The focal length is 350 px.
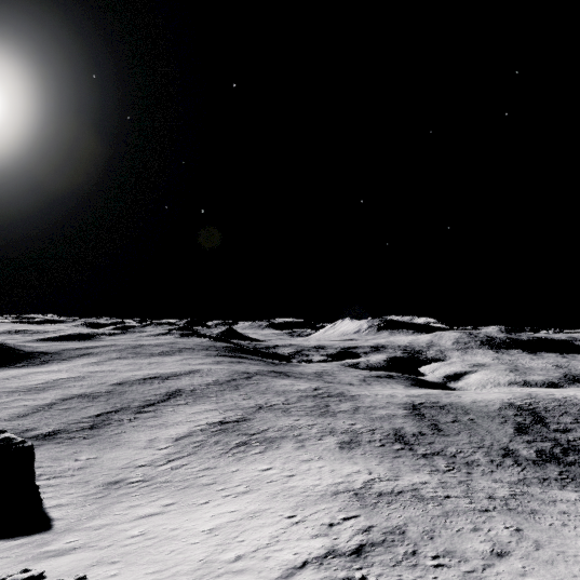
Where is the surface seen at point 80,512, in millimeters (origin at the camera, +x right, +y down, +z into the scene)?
(-15532, 16538, 25327)

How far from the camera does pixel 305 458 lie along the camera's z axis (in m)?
35.9

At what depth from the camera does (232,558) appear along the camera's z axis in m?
16.9

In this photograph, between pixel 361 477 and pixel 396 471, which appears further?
pixel 396 471

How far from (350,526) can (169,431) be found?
33.3m

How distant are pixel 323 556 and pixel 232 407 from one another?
138 ft

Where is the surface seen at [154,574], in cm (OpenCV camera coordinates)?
(-611, 1279, 1569)

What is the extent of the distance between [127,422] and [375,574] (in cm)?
4511

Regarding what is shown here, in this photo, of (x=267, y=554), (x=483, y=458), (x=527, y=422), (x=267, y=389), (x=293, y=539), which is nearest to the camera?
(x=267, y=554)

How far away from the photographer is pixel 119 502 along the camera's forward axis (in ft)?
88.1

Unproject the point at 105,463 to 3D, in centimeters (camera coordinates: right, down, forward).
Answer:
(-2008, 1900, 3705)

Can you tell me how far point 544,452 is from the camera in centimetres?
4297

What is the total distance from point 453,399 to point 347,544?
5736 centimetres

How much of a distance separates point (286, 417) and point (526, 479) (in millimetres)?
28632

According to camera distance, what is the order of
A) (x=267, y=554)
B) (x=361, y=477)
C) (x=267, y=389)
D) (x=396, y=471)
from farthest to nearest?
(x=267, y=389) > (x=396, y=471) > (x=361, y=477) > (x=267, y=554)

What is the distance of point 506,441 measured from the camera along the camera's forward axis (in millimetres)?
45831

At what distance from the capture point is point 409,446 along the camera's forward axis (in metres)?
41.2

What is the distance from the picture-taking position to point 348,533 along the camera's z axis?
65.7 ft

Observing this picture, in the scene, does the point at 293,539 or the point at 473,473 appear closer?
the point at 293,539

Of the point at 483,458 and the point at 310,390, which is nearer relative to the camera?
the point at 483,458

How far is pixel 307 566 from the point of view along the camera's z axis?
16363mm

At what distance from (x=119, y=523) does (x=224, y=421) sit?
92.4ft

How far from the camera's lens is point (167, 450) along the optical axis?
40061 mm
